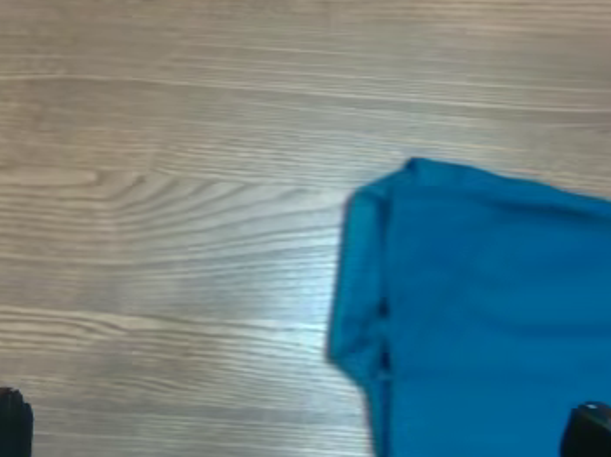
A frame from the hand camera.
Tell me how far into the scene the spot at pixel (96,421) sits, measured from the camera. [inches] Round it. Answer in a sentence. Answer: The spot at pixel (96,421) lies at roughly 18 inches from the camera.
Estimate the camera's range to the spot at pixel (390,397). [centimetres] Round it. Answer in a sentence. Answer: The camera sees the spot at pixel (390,397) at a depth of 47 centimetres.
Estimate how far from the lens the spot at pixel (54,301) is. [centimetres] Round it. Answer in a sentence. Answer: The range from the camera to the spot at pixel (54,301) is 47 centimetres.
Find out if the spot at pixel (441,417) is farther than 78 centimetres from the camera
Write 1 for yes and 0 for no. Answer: 0
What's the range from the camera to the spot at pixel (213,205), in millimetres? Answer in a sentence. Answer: The spot at pixel (213,205) lies at roughly 501 millimetres from the camera.
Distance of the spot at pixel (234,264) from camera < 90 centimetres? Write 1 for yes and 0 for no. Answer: 1
